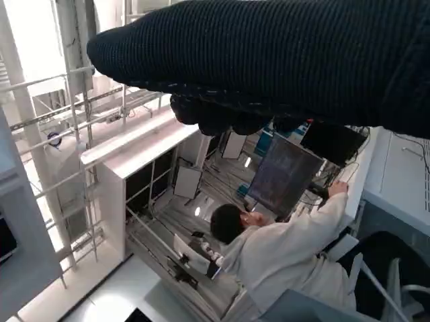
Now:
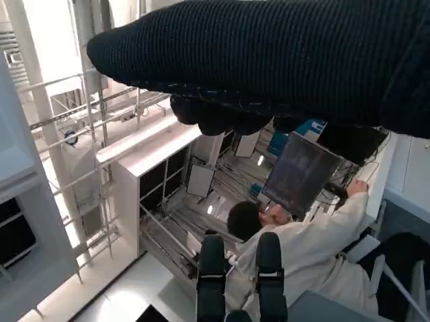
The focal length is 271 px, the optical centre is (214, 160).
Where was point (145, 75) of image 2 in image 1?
on the gripper
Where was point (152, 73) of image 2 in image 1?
on the gripper
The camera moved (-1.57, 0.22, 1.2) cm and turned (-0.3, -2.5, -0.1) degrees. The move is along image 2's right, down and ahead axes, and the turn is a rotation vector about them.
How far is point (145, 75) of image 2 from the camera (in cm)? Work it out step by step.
In image 1: it moves with the camera, so can't triangulate
Depth ≈ 7.7 cm
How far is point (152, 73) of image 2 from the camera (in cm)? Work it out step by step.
In image 1: it moves with the camera, so can't triangulate
Depth ≈ 7.6 cm
